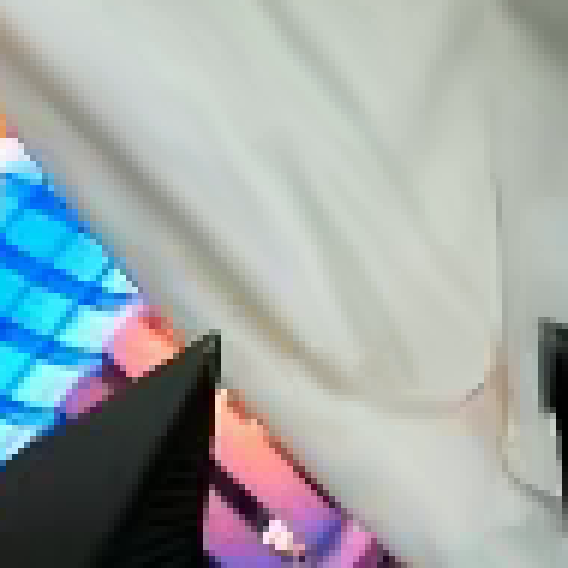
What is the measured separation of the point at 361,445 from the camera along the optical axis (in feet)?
1.299

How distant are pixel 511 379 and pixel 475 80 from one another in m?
0.086

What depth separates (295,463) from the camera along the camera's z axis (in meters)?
0.412

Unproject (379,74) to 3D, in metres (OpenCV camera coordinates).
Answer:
(0.026, -0.057, 0.389)

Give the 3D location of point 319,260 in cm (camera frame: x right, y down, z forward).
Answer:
(1.0, -0.6, 38.1)

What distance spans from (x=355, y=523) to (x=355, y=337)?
6.0cm

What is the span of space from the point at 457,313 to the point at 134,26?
0.393 feet

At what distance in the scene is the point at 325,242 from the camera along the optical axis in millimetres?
381

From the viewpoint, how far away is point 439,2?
0.395 meters

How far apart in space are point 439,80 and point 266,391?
3.87 inches

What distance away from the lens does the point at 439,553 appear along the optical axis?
404 millimetres

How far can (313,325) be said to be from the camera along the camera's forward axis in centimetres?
38.3

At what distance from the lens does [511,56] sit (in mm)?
404

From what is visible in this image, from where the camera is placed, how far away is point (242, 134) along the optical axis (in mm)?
371

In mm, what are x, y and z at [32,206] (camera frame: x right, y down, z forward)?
(-68, -21, 391)

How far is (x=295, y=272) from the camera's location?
0.377 metres

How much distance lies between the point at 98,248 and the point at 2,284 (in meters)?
0.027

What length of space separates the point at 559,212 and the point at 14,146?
15.4 cm
